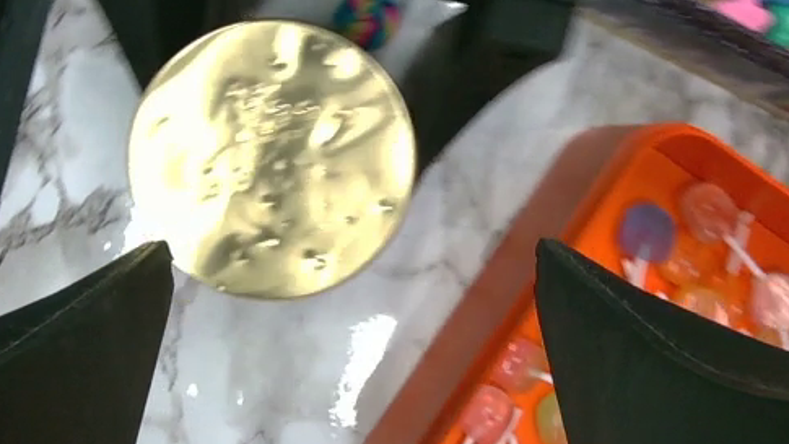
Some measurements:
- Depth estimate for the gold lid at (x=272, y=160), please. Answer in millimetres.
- 184 millimetres
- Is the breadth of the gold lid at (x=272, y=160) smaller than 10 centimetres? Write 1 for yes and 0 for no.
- 1
